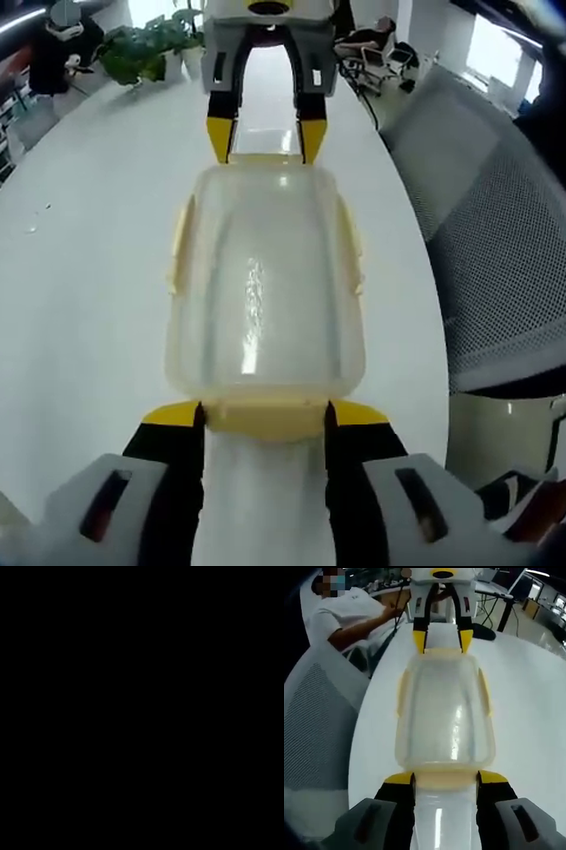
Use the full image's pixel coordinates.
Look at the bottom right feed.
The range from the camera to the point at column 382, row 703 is twenty-four centimetres.
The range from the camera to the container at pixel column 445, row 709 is nineteen centimetres.
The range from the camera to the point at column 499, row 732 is twenty centimetres.
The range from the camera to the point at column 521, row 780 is fifteen centimetres.
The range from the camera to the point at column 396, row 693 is twenty-five centimetres.
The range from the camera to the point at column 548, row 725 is eighteen centimetres.
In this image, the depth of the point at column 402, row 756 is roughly eighteen centimetres.
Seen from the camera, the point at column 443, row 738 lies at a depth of seventeen centimetres.
